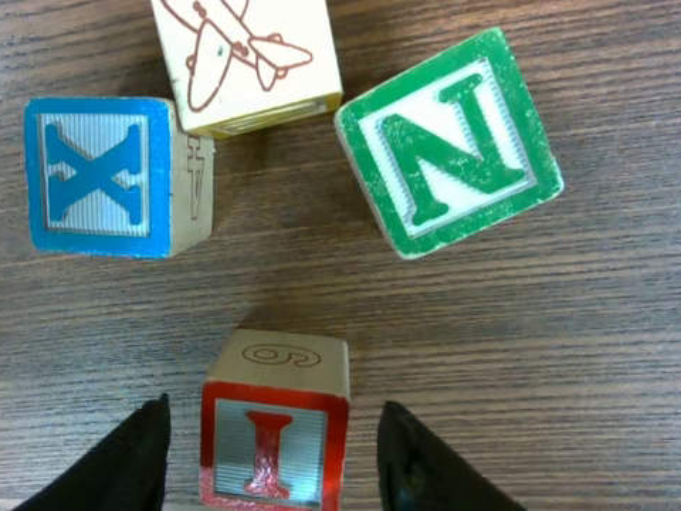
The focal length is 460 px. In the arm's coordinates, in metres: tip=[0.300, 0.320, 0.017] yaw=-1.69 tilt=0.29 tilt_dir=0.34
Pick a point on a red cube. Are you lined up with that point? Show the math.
Red cube: pixel (275, 426)
Where the gripper would land: (272, 423)
Gap right in the picture ≈ 0.002 m
Gap up in the picture ≈ 0.001 m
Picture right, in the arm's axes = (cos(yaw), sin(yaw)) = (cos(-1.69), sin(-1.69)) = (-0.119, -0.993)
Picture up, in the arm's axes = (-sin(yaw), cos(yaw)) = (0.993, -0.119)
Move = gap right × picture right + gap up × picture up = 0.002 × (-0.119, -0.993) + 0.001 × (0.993, -0.119) = (0.001, -0.002) m
New position = tip + move = (0.300, 0.320) + (0.001, -0.002) = (0.301, 0.318) m
Distance to move = √(0.001² + (-0.002)²) = 0.002 m
Lined up (within 0.02 m)? 0.002 < 0.02, so yes
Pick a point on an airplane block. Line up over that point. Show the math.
Airplane block: pixel (248, 107)
Where the gripper would land: (272, 423)
Gap right in the picture ≈ -0.003 m
Gap up in the picture ≈ 0.062 m
Picture right, in the arm's axes = (cos(yaw), sin(yaw)) = (cos(-1.69), sin(-1.69)) = (-0.119, -0.993)
Picture up, in the arm's axes = (-sin(yaw), cos(yaw)) = (0.993, -0.119)
Move = gap right × picture right + gap up × picture up = -0.003 × (-0.119, -0.993) + 0.062 × (0.993, -0.119) = (0.062, -0.004) m
New position = tip + move = (0.300, 0.320) + (0.062, -0.004) = (0.362, 0.316) m
Distance to move = √(0.062² + (-0.004)²) = 0.062 m
Already lined up (within 0.02 m)? 0.062 ≥ 0.02, so no
